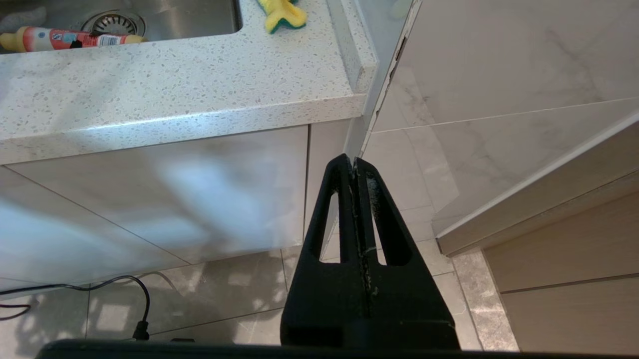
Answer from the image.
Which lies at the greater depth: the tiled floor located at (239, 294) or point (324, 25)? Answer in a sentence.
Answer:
Of the tiled floor located at (239, 294) and point (324, 25), the more distant from the viewpoint is the tiled floor located at (239, 294).
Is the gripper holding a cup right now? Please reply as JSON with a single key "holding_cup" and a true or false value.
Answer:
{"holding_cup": false}
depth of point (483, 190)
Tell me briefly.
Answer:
Measured from the camera, point (483, 190) is 70.2 centimeters away.
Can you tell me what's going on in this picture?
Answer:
A black gripper with its fingers closed points toward a kitchen area with a pale counter, part of a metal sink, light cabinets and a tiled floor.
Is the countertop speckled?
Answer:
Yes, it is speckled.
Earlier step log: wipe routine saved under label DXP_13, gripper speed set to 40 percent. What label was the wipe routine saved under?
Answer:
The wipe routine was saved under the label DXP_13.
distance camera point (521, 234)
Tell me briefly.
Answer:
The camera is separated from point (521, 234) by 89.1 centimeters.
